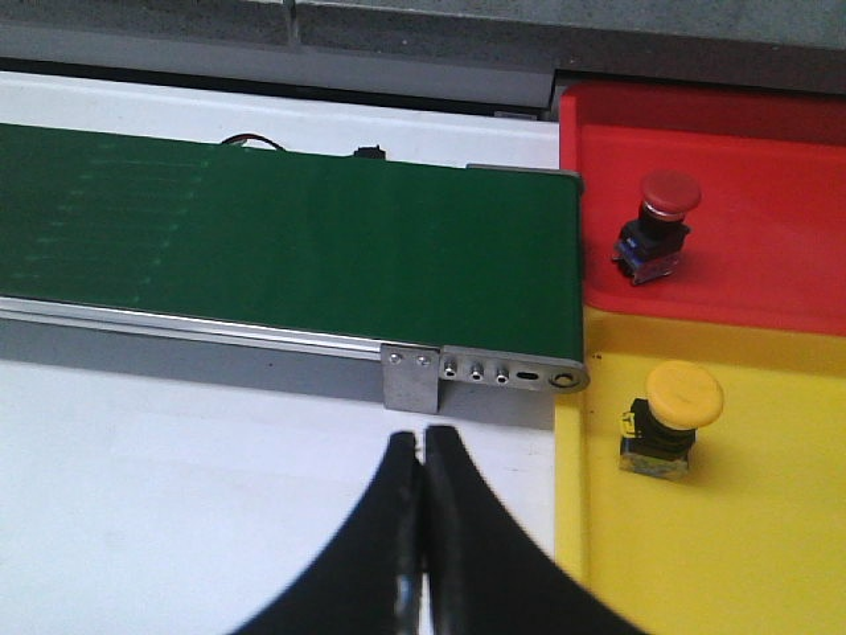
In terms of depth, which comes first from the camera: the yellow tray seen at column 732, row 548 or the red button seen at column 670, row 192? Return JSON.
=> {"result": "yellow tray"}
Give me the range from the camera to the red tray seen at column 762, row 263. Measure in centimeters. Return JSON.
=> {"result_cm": 47.7}
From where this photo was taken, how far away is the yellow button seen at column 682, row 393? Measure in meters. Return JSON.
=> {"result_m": 0.327}
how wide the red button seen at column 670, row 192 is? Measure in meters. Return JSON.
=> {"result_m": 0.035}
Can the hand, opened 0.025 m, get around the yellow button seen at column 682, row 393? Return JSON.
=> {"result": false}
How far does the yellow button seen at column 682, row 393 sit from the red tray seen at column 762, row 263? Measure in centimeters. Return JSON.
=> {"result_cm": 20.4}
